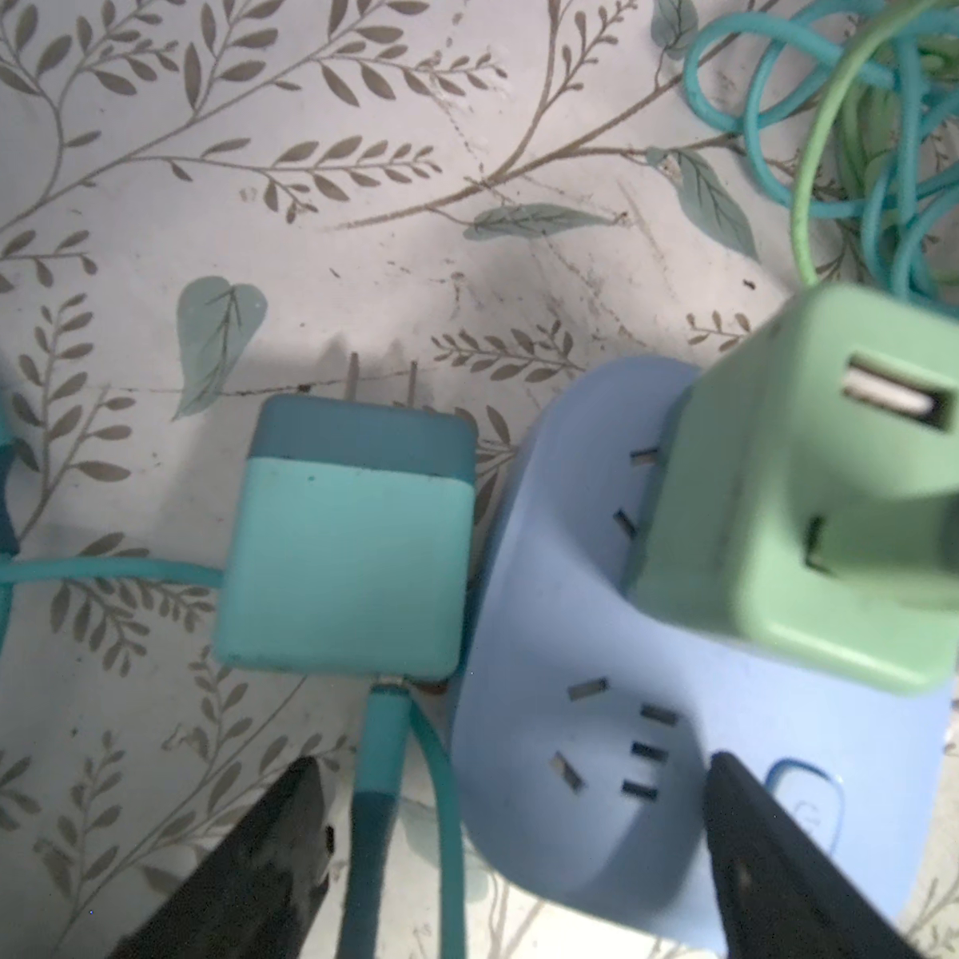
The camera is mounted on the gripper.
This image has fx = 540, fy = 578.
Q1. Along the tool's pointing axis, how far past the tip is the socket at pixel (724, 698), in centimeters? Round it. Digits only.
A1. 1

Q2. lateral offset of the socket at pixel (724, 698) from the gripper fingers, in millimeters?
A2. right 41

